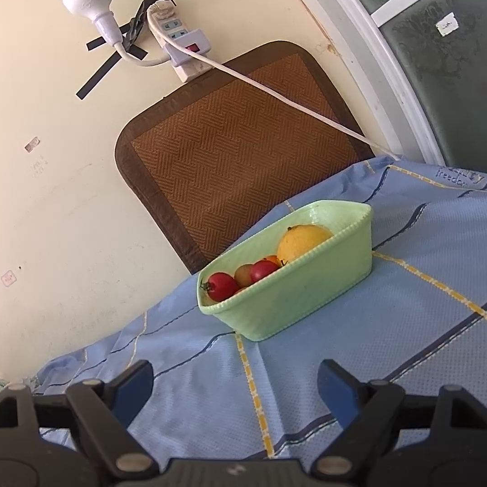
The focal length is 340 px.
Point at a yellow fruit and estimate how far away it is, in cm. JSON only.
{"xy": [300, 239], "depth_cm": 29.4}
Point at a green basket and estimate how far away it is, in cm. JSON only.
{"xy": [326, 271], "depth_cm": 26.6}
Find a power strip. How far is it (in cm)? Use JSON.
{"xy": [164, 9], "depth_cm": 39.1}
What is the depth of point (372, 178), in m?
0.47
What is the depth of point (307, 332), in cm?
26.4
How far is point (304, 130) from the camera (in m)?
0.52
